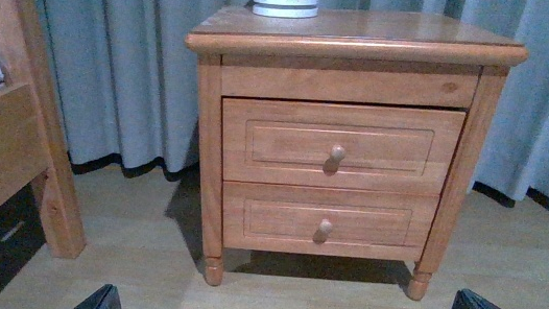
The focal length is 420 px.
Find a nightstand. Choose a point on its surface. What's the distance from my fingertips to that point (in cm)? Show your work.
Where the fingertips would meet: pixel (283, 303), depth ≈ 10.2 cm
Nightstand: pixel (345, 120), depth ≈ 62.8 cm
Forward = object depth - fingertip depth = 62.8 - 10.2 = 52.6 cm
Right of the fingertips ≈ 14.0 cm
Down from the fingertips ≈ -16.5 cm
Straight-line distance = sqrt(forward^2 + right^2 + down^2) = sqrt(52.6^2 + 14.0^2 + (-16.5)^2) = 56.9 cm
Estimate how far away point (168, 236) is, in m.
0.99
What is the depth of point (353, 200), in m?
0.69
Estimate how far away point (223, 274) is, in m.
0.88
